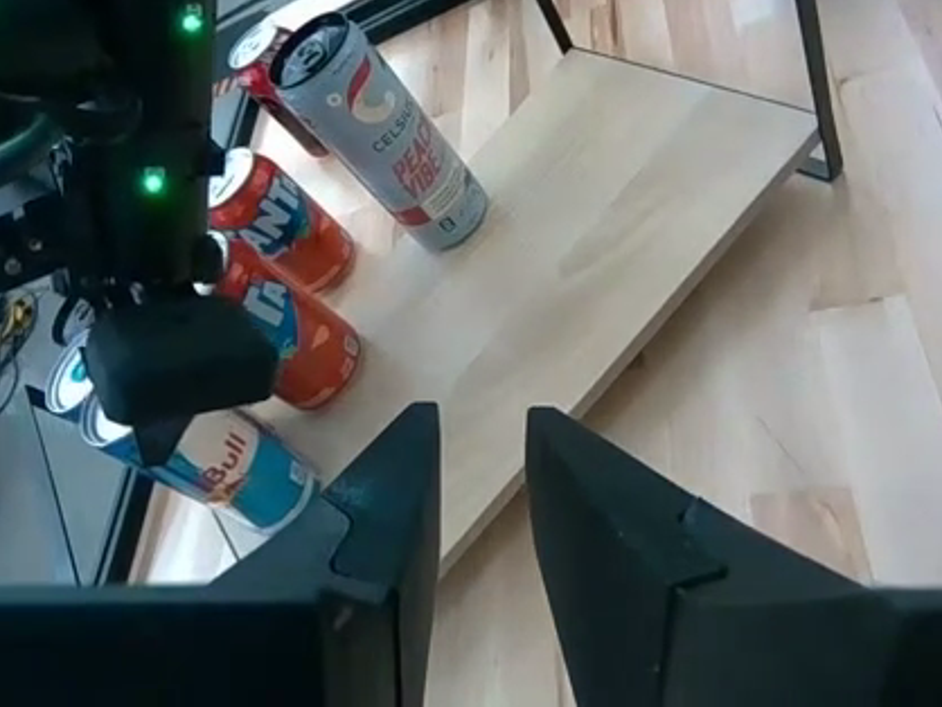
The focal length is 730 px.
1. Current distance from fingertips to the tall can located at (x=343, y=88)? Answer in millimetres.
309 mm
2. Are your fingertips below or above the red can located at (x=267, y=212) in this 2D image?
below
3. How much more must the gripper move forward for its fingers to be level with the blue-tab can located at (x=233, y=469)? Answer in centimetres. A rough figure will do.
22 cm
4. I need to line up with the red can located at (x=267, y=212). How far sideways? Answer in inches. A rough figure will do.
5 in to the left
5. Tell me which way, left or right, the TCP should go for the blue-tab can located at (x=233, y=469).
left
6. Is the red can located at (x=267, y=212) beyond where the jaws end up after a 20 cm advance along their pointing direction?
yes
